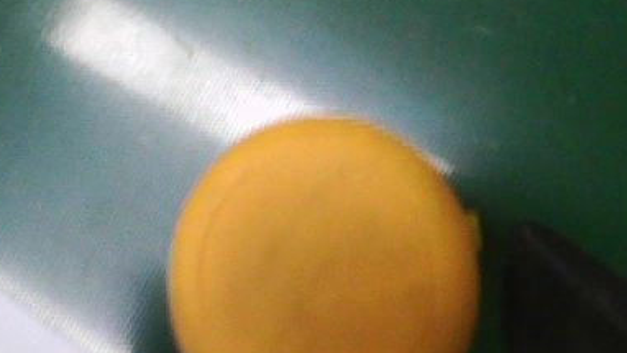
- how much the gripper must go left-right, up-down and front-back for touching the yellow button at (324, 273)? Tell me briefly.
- Move the gripper 11 millimetres right, 5 millimetres up and 3 millimetres back.
